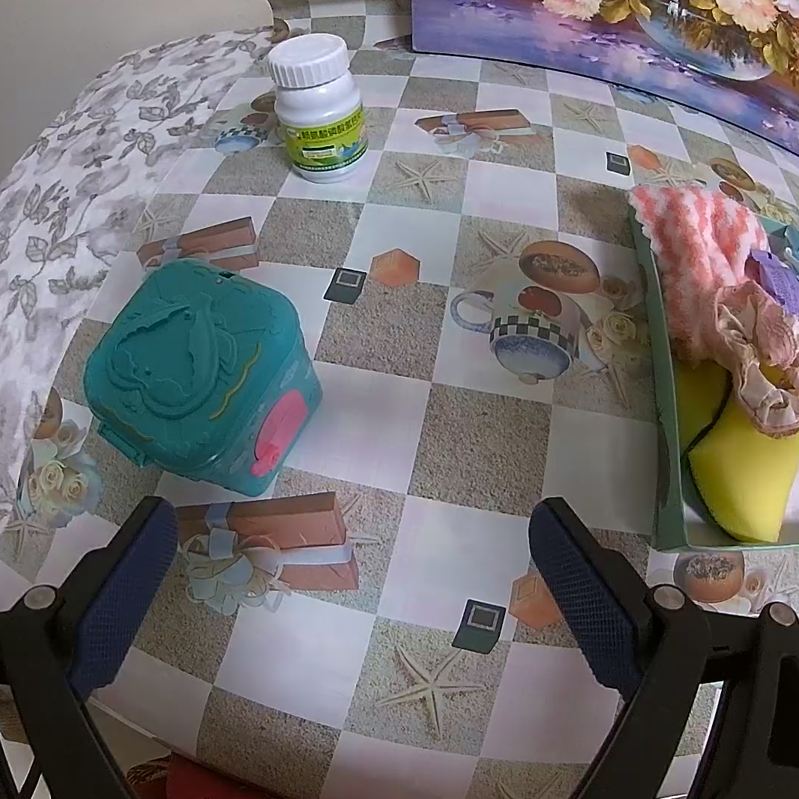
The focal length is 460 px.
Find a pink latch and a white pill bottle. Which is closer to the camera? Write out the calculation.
Pink latch: pixel (280, 433), depth ≈ 20.9 cm
White pill bottle: pixel (319, 108), depth ≈ 25.5 cm
Depths: 20.9 < 25.5
Closer to the camera: pink latch
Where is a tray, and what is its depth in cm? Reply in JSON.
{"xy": [671, 460], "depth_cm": 18.0}
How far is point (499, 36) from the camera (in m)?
0.349
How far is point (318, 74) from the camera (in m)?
0.233
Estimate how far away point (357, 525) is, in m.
0.217
